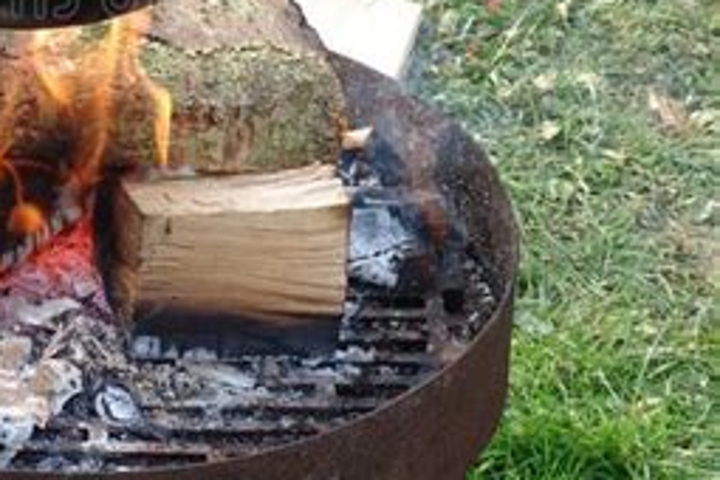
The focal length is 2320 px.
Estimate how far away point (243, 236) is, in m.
3.426
